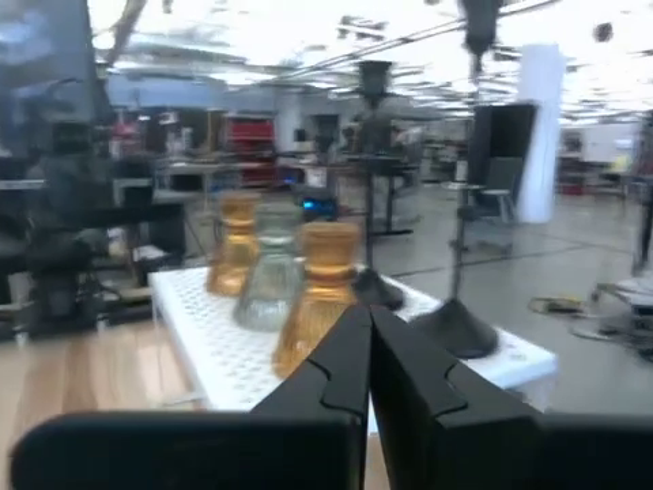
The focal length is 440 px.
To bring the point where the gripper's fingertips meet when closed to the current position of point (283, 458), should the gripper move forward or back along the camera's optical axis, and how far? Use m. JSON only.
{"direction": "back", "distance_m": 0.072}

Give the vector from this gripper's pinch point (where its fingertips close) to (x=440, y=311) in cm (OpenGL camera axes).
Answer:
(7.1, -2.9, -21.3)

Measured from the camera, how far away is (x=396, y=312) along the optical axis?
37.4 centimetres

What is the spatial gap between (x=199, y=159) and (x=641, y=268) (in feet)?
14.012

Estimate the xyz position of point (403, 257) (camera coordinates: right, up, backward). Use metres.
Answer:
(0.728, -0.123, -4.230)

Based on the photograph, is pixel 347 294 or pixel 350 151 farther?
pixel 350 151

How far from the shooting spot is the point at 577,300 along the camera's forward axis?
3219 millimetres

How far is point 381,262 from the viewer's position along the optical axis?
4072 millimetres

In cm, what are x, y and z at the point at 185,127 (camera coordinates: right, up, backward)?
(-155.3, 129.6, -491.1)

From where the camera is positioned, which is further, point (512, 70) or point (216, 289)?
point (512, 70)

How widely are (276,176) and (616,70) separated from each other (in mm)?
3849

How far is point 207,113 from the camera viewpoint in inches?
194.26

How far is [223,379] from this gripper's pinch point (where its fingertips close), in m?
0.180

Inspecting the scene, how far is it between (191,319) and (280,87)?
16.576 feet

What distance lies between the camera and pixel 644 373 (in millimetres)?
2233

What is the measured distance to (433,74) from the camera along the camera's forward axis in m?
5.286

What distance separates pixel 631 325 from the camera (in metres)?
2.795

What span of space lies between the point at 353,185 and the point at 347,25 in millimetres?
1808

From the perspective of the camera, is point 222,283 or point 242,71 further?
point 242,71

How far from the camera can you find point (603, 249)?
418.2 cm

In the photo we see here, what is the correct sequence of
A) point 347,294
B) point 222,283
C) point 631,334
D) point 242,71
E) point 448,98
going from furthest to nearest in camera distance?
point 448,98 → point 242,71 → point 631,334 → point 222,283 → point 347,294

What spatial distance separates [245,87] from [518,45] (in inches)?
123.86

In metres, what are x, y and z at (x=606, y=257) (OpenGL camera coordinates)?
(2.549, -0.118, -4.030)

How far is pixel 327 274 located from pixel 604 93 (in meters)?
5.705

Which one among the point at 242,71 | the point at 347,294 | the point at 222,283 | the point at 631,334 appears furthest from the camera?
the point at 242,71

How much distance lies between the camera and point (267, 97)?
502.5 centimetres

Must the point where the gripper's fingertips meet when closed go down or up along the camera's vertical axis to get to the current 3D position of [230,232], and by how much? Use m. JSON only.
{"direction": "up", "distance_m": 0.031}
